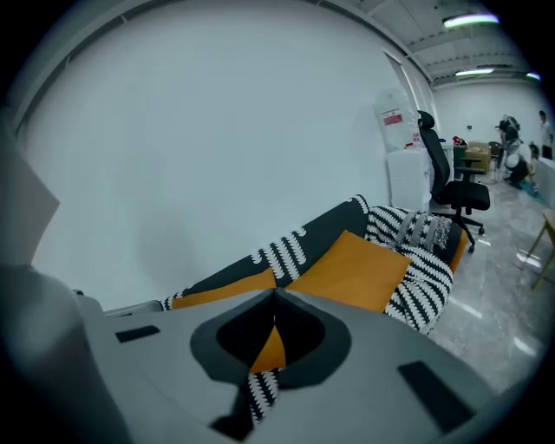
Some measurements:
(1) Depth reading at the surface at (309,184) (cm)? Format: JSON
Solution: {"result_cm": 66.0}
(2) How far away from the viewer does the surface at (230,140) sit (cm)? Format: JSON
Solution: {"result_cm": 48.8}
(3) Distance of the surface at (178,166) from the lens (cm)? Format: JSON
Solution: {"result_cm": 44.2}
(4) How far does the surface at (309,184) sit from the surface at (347,122) (cm)? Format: JSON
Solution: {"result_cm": 51.2}
(5) How far from the surface at (202,261) is the surface at (222,139) (cm)? Format: JSON
Solution: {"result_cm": 56.7}
(6) Between the surface at (178,166) and the surface at (362,224), how far is it (cm)? Format: JSON
Solution: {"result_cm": 101.6}
(7) Guess how far the surface at (347,122) is from the lens. In cm, please. Format: JSON
Solution: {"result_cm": 64.0}
(8) In terms of depth, which comes first from the camera: the surface at (362,224) or the surface at (202,261)? Format: JSON
Solution: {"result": "surface at (202,261)"}
